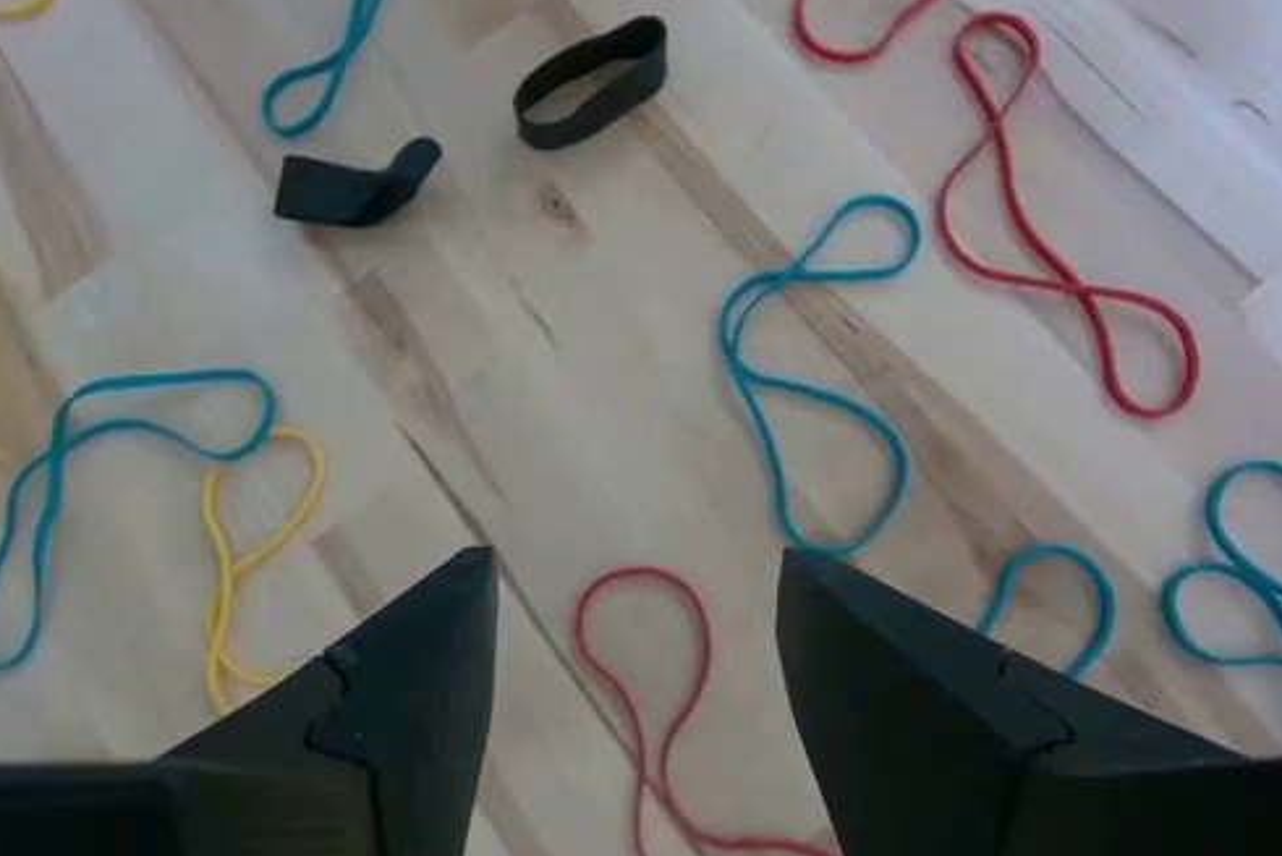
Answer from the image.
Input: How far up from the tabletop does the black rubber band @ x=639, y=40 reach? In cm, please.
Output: 2.1 centimetres
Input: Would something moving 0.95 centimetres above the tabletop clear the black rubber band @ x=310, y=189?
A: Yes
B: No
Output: B
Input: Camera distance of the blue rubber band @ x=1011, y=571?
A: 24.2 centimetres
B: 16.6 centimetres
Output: A
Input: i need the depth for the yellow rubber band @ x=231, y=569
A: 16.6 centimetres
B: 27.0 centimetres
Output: B
